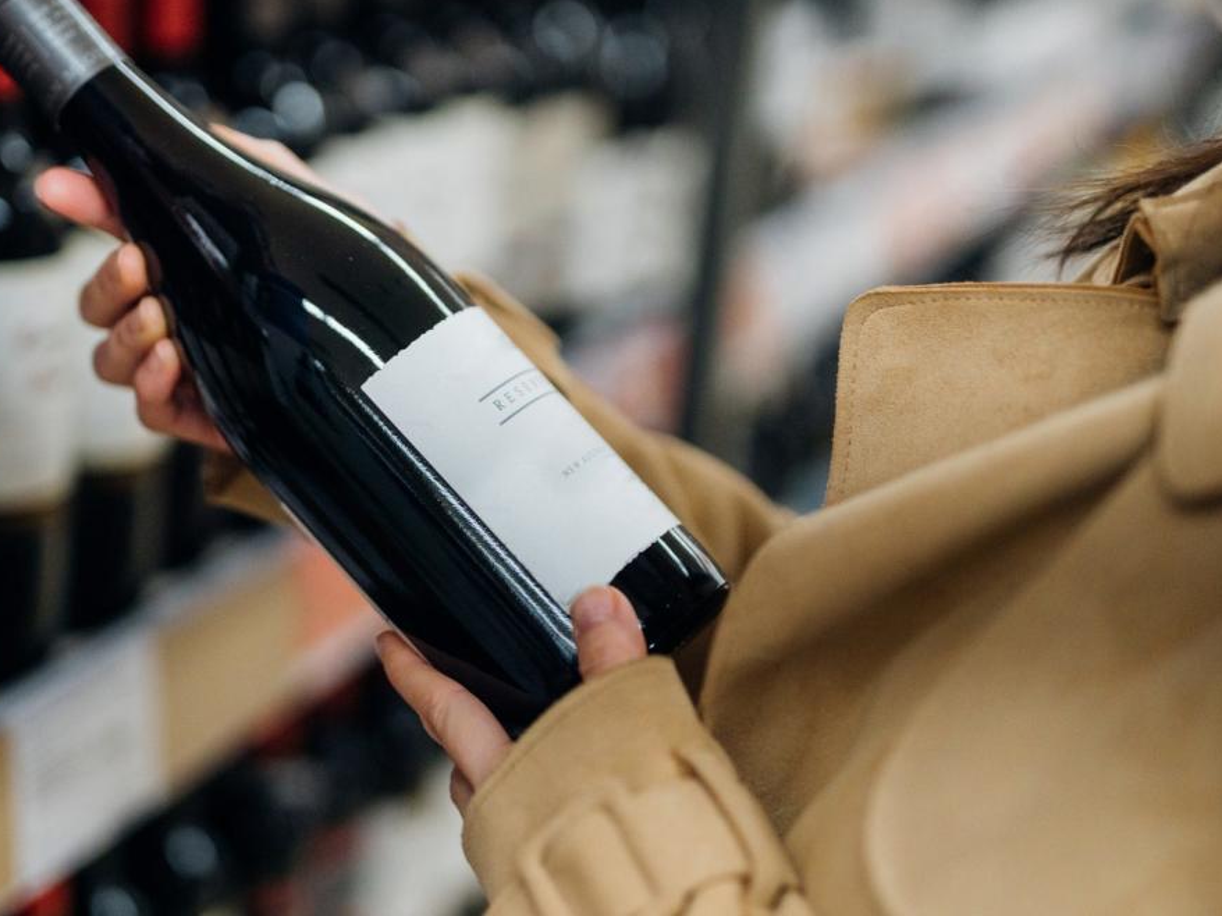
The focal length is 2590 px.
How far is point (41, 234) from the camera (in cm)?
99.4
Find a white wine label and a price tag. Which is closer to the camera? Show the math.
White wine label: pixel (518, 453), depth ~ 80.6 cm
Price tag: pixel (85, 759), depth ~ 100.0 cm
Comparison: 80.6 < 100.0
Closer to the camera: white wine label
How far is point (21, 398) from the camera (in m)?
0.98
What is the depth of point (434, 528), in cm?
82.8
